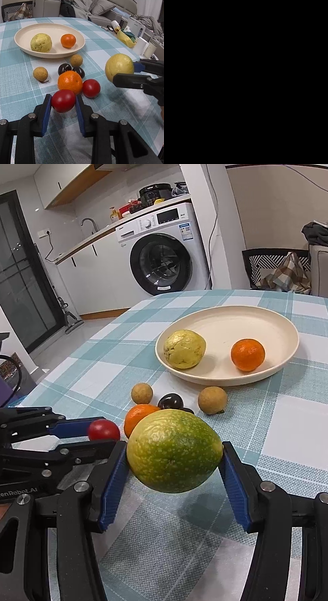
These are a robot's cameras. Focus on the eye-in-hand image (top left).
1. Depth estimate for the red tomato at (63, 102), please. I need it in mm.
106 mm from the camera.
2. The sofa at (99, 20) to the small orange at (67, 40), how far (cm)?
Around 123.9 cm.
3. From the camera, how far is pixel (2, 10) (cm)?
74.1 cm, roughly.
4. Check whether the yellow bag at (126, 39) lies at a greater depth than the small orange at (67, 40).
Yes
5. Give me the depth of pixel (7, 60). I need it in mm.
About 165 mm.
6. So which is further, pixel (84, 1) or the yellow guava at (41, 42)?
The more distant is pixel (84, 1).
